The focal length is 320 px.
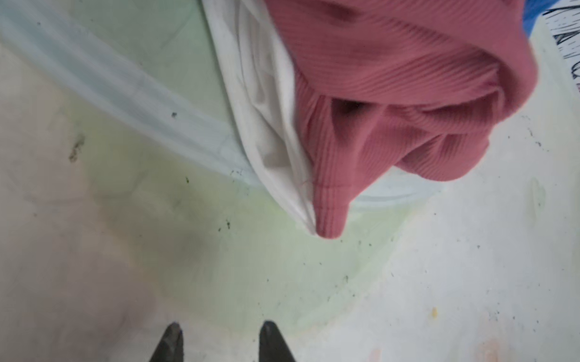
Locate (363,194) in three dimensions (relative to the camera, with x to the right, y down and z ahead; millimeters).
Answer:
(35, 6, 174)

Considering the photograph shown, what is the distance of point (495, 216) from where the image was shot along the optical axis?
0.282 m

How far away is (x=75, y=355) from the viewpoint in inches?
3.33

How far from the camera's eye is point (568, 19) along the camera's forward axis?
0.404 meters

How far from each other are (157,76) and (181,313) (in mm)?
77

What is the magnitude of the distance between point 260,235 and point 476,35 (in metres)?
0.090

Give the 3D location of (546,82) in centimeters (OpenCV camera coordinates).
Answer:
(24.6, -9.3, 37.1)

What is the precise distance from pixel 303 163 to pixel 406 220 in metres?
0.110

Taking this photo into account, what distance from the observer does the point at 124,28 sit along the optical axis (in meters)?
0.093

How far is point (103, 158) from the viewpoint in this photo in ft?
0.293

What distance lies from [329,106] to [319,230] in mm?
37

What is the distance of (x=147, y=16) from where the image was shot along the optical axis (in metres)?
0.098

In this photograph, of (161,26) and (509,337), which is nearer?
(161,26)

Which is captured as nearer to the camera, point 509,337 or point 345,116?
point 345,116

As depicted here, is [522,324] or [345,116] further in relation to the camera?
[522,324]

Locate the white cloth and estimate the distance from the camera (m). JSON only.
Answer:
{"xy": [262, 94], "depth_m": 0.121}

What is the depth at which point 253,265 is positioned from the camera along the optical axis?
128 mm

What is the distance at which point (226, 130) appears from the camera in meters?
0.120

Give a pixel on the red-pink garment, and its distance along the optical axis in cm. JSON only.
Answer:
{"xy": [394, 35], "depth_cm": 8.6}
